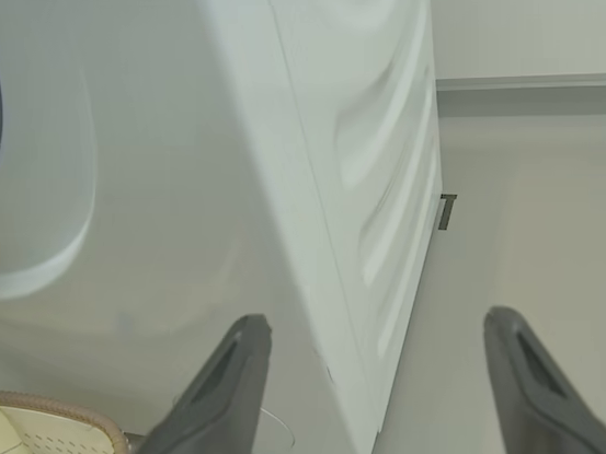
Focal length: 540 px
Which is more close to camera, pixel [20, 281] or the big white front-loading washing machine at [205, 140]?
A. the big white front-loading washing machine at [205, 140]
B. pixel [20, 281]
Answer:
A. the big white front-loading washing machine at [205, 140]
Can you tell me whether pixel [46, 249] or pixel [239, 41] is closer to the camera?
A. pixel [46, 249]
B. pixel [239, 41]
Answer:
B. pixel [239, 41]
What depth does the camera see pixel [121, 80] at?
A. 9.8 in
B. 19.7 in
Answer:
A. 9.8 in
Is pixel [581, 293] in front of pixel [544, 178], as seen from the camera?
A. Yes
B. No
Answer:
A. Yes
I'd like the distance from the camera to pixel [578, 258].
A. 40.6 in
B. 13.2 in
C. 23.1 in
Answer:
C. 23.1 in
